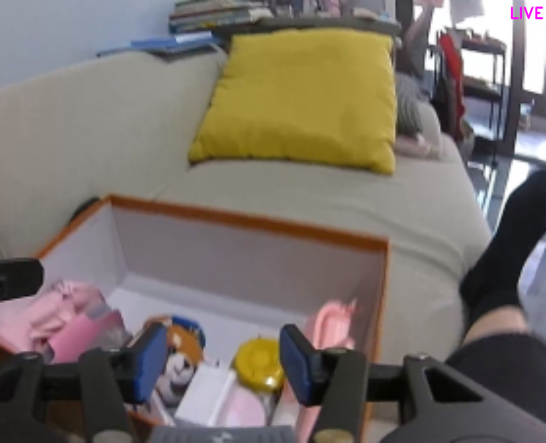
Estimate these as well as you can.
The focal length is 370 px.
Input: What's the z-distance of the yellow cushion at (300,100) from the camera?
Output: 31.6 inches
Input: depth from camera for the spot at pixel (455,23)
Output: 93.0 inches
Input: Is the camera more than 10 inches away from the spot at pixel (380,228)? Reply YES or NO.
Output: YES
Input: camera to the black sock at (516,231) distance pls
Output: 15.4 inches
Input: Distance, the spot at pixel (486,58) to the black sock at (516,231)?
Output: 82.3 inches
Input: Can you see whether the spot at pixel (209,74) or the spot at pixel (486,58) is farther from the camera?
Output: the spot at pixel (486,58)
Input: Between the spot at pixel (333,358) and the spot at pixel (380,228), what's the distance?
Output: 19.4 inches
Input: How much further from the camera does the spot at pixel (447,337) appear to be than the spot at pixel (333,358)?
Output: 11.4 inches
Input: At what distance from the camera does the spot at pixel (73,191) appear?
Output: 21.1 inches
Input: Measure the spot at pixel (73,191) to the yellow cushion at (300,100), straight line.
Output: 20.1 inches
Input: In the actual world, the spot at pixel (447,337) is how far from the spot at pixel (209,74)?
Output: 34.2 inches
